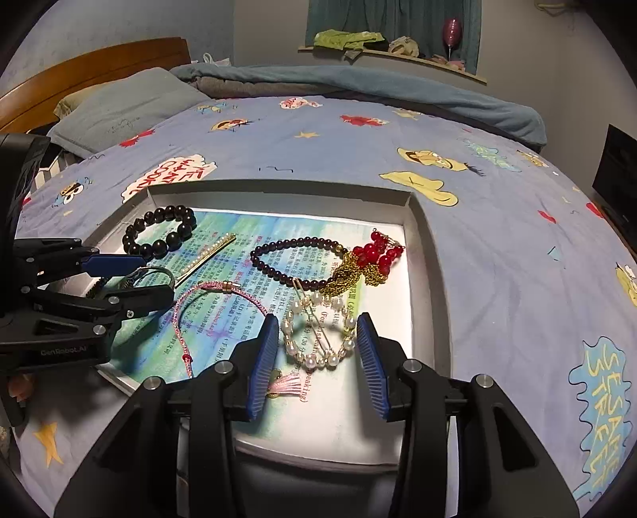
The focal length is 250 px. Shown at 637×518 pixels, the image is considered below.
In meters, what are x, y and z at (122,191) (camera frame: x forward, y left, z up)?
(0.294, 0.311, 0.113)

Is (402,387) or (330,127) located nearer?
(402,387)

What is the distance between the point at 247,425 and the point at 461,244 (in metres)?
0.21

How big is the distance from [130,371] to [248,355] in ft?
0.33

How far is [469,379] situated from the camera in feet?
0.35

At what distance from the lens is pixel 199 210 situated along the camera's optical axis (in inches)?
9.33

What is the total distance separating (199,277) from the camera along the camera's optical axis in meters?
0.17

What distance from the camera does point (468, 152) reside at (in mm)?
419

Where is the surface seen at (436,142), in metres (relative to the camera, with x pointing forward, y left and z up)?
(0.451, -0.270, 0.265)

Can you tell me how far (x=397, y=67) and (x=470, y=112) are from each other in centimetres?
126.2

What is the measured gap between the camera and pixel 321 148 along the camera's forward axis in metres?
0.37

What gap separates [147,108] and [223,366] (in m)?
1.02

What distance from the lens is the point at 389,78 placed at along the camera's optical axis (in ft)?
2.51

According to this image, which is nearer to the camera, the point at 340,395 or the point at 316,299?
the point at 340,395

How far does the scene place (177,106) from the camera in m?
0.73

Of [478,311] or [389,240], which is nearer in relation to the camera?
[478,311]

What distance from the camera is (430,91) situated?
727 millimetres

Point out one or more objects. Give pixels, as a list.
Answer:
- pearl ring brooch (319, 339)
